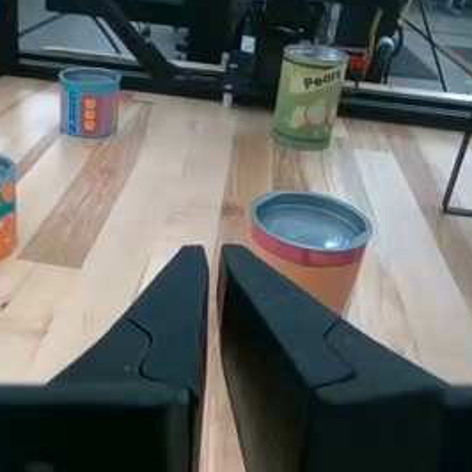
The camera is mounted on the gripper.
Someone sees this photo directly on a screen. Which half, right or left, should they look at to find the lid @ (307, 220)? right
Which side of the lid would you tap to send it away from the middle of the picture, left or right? left
